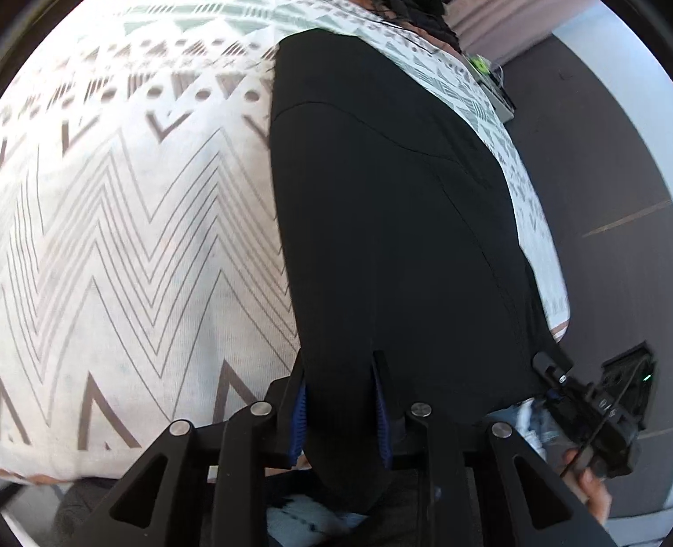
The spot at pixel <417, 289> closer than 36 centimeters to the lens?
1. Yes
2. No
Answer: 1
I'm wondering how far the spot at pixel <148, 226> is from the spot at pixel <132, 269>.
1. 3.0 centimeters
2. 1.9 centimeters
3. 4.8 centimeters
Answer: 1
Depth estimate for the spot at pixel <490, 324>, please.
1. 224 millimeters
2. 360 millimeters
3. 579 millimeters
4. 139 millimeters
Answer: 1
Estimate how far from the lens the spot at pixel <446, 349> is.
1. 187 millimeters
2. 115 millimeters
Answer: 1
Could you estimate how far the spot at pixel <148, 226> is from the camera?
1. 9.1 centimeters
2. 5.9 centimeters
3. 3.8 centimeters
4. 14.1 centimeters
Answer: 4
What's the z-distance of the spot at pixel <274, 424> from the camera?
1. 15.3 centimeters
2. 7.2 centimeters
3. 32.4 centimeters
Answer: 2
